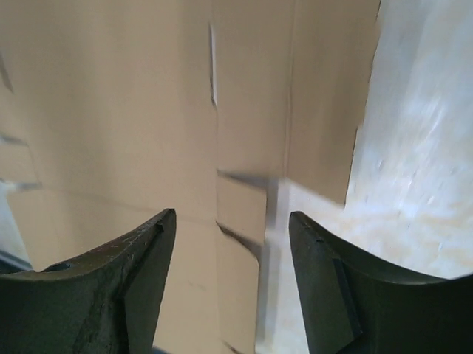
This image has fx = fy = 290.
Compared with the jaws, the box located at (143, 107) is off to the left.
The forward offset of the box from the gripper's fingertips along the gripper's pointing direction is 0.144 meters.
